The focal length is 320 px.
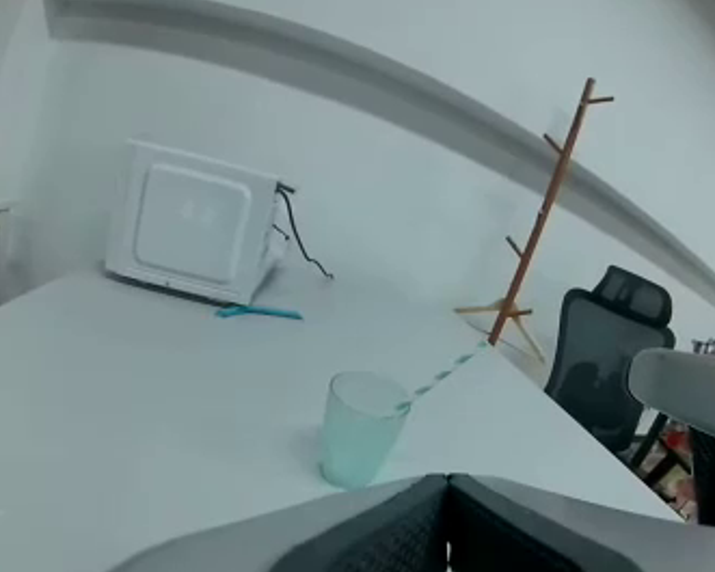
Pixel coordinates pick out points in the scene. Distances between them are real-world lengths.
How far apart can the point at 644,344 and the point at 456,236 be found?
869 mm

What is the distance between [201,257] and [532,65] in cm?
120.8

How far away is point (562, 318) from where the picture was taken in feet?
3.459

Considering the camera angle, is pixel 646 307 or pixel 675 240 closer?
pixel 646 307

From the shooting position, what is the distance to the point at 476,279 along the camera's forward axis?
4.135 ft

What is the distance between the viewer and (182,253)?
0.577 m

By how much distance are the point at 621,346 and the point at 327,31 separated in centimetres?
148.6

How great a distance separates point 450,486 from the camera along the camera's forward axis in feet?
0.294

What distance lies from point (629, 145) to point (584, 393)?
1.106m

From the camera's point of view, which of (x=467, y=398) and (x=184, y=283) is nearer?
(x=467, y=398)

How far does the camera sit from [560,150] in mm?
915

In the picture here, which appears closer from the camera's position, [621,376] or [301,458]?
[301,458]

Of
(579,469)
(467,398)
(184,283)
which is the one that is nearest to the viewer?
(579,469)

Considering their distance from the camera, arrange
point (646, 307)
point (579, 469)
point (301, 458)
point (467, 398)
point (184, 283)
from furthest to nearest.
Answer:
point (646, 307)
point (184, 283)
point (467, 398)
point (579, 469)
point (301, 458)

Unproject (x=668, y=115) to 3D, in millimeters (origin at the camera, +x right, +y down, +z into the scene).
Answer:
(1409, -887, 1027)

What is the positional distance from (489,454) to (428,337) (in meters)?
0.417

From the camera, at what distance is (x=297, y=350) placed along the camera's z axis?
0.539m

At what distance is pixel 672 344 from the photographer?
2.883ft

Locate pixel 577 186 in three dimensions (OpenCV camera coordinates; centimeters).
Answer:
(94.0, -46.8, 119.9)

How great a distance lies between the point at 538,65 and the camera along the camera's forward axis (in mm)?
955

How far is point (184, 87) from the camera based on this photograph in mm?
1005

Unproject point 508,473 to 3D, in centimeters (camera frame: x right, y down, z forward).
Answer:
(18.1, 23.8, 33.7)

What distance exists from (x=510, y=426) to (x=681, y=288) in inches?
77.90
